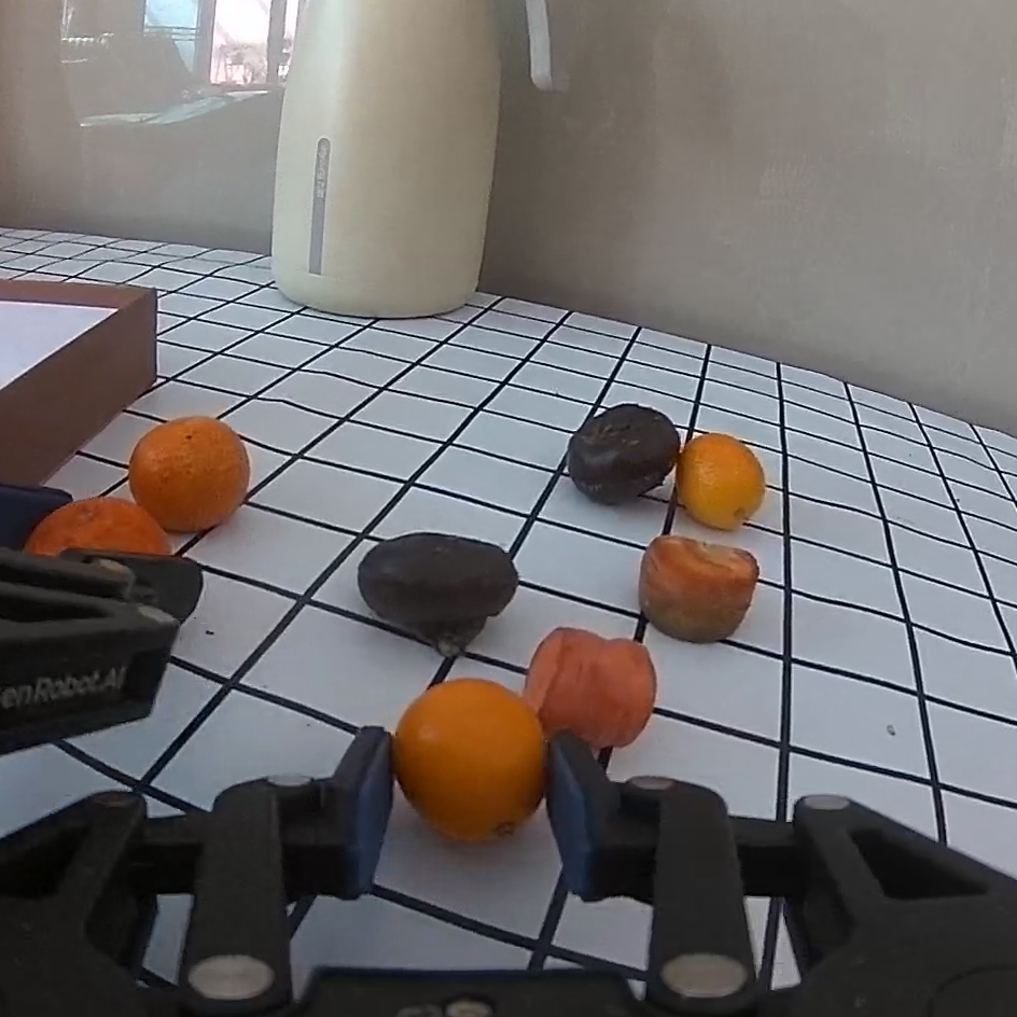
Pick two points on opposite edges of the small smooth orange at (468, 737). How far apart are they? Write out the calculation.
True size ≈ 3.0 cm
Opposite edges: (468, 679), (468, 840)
Apparent size = 840 − 679 = 161 px
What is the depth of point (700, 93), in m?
0.449
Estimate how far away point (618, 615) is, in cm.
24.4
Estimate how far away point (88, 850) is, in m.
0.073
